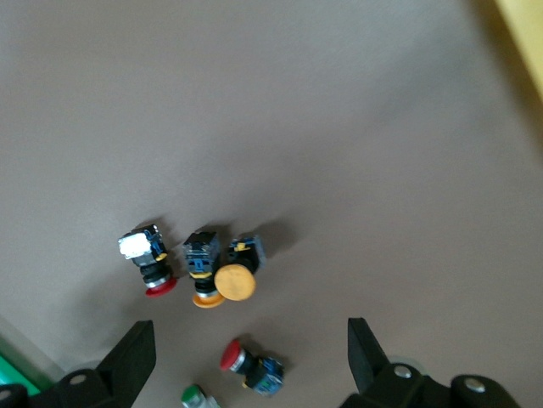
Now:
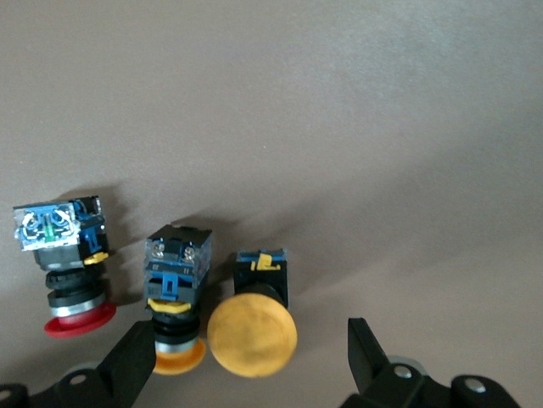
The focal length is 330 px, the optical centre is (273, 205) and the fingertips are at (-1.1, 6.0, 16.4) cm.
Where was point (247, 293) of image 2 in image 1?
[228, 264]
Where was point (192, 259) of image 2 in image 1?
[206, 250]
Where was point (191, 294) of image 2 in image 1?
[210, 267]
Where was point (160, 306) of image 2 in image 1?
[197, 275]
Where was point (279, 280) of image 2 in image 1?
[251, 254]
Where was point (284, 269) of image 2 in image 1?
[253, 248]
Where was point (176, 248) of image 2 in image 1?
[197, 246]
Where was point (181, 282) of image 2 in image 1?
[204, 262]
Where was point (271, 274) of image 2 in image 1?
[246, 252]
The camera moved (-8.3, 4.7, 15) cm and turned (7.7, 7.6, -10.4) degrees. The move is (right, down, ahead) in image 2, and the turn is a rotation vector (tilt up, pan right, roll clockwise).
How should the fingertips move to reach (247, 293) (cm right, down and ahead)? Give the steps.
In image 1: (228, 264)
Lens distortion: small
Corrected for the turn = (228, 264) rotated by (-7.7, -7.6, 10.4) degrees = (165, 300)
Shift in x = 165 - 247 = -82 px
Pixels from centre = 165 - 273 = -108 px
Depth = (focal length * move right - pixels from centre * move ahead) / shift = (330 * (-8.3) - (-108) * 15) / (-82) = (-2739 - (-1620)) / (-82) = -1119 / (-82) = 13.6 cm
Right of the camera = (x - centre x) * depth / focal length = (247 - 273) * 13.6 / 330 = -1.1 cm
Down from the camera = (y - centre y) * depth / focal length = (293 - 205) * 13.6 / 330 = 3.6 cm
From the fingertips = (right, down, depth) - fingertips = (-1.1, 3.6, 13.6) - (-1.1, 6.0, 16.4) = (0.0, -2.4, -2.8) cm
Between the fingers? no
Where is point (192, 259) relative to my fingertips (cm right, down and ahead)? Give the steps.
In image 1: (206, 250)
Lens distortion: small
Corrected for the turn = (206, 250) rotated by (-7.7, -7.6, 10.4) degrees = (145, 281)
Shift in x = 145 - 192 = -47 px
Pixels from centre = 145 - 273 = -128 px
Depth = (focal length * move right - pixels from centre * move ahead) / shift = (330 * (-8.3) - (-128) * 15) / (-47) = (-2739 - (-1920)) / (-47) = -819 / (-47) = 17.4 cm
Right of the camera = (x - centre x) * depth / focal length = (192 - 273) * 17.4 / 330 = -4.3 cm
Down from the camera = (y - centre y) * depth / focal length = (259 - 205) * 17.4 / 330 = 2.8 cm
From the fingertips = (right, down, depth) - fingertips = (-4.3, 2.8, 17.4) - (-1.1, 6.0, 16.4) = (-3.2, -3.2, 1.0) cm
Between the fingers? no
